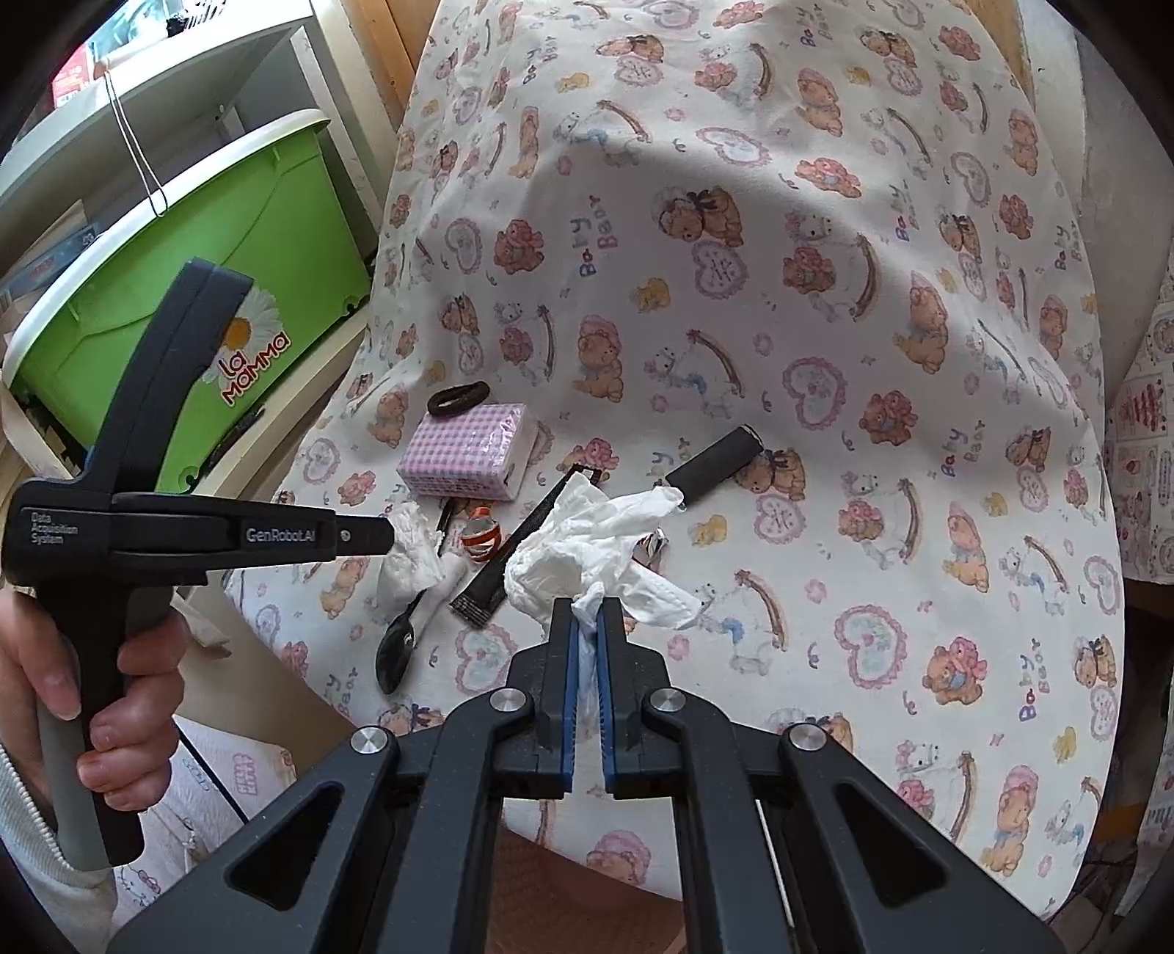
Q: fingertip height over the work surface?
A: 5.9 centimeters
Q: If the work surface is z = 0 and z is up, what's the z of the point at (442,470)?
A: 2.5 centimeters
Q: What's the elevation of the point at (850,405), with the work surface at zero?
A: 2.8 centimeters
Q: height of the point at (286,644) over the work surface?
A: 0.0 centimeters
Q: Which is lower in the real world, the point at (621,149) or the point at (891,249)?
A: the point at (891,249)
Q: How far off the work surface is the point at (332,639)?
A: 0.0 centimeters
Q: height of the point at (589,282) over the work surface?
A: 8.7 centimeters
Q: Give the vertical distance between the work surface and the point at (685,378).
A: 3.7 centimeters
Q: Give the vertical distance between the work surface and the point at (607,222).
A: 11.6 centimeters
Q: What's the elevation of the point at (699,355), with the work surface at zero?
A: 4.8 centimeters
